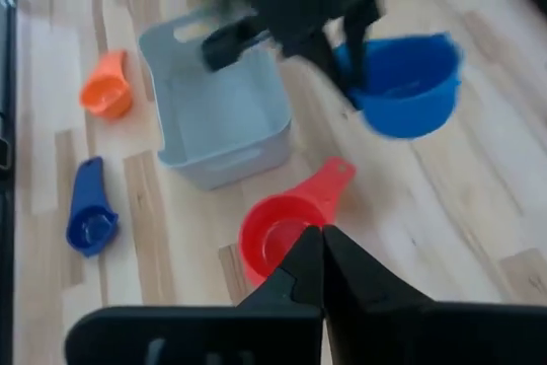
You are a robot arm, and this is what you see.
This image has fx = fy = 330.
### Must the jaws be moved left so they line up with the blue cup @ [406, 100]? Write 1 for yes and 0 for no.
0

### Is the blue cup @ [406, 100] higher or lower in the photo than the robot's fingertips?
In the photo, the blue cup @ [406, 100] appears higher than the robot's fingertips.

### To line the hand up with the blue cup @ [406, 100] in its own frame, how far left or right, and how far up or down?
Shift 70 mm right and 30 mm up.

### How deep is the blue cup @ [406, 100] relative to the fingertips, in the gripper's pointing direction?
About 135 mm, forward only.

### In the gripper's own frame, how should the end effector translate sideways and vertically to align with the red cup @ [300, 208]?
Move the gripper 1 mm right and 81 mm down.

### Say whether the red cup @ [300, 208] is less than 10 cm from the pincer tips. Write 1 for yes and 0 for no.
0

